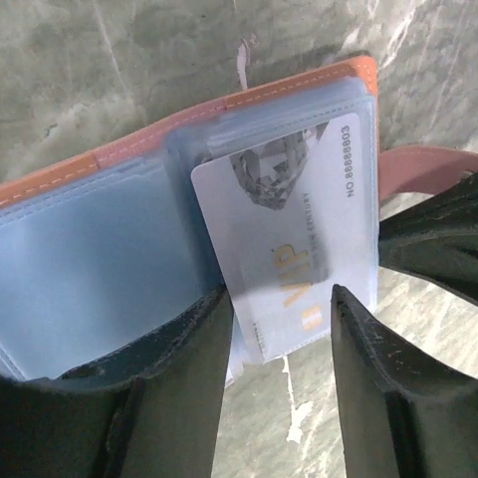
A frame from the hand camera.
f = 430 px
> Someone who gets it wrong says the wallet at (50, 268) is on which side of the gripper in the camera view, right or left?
right
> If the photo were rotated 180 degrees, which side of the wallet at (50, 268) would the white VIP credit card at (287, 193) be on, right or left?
left
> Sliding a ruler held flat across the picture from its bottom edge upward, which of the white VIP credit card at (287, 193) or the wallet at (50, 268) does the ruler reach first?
the wallet
